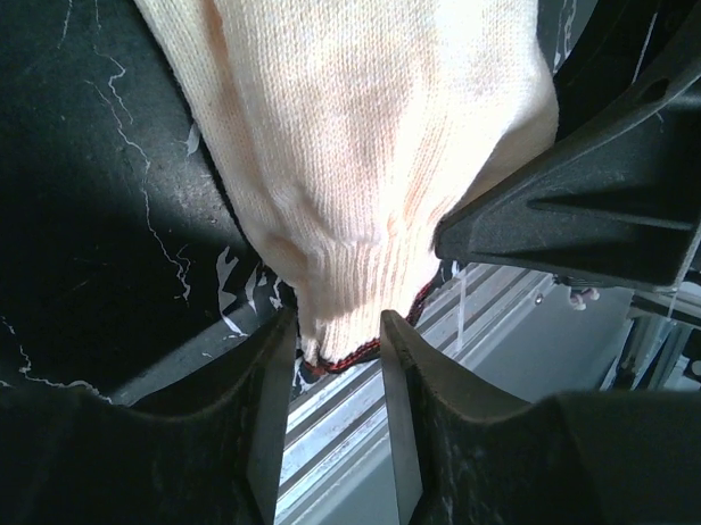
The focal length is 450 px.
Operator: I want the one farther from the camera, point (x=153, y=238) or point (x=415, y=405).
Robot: point (x=153, y=238)
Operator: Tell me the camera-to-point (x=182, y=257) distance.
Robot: 133 millimetres
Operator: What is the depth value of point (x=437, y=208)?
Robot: 153 millimetres
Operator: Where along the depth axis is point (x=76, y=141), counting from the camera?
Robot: 102 millimetres
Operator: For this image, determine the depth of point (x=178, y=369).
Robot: 145 millimetres
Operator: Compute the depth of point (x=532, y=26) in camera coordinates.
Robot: 133 millimetres
